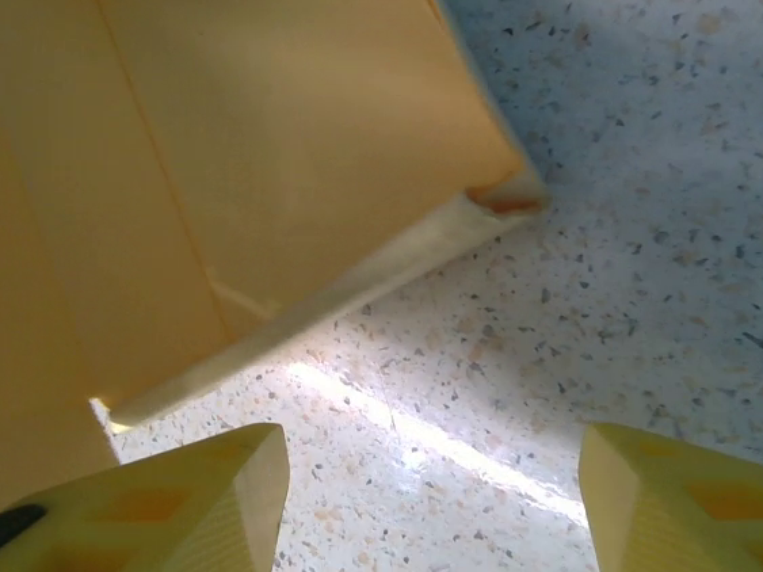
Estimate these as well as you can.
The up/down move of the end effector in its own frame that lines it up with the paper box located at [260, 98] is 5 cm up.
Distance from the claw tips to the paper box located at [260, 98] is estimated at 11 cm.
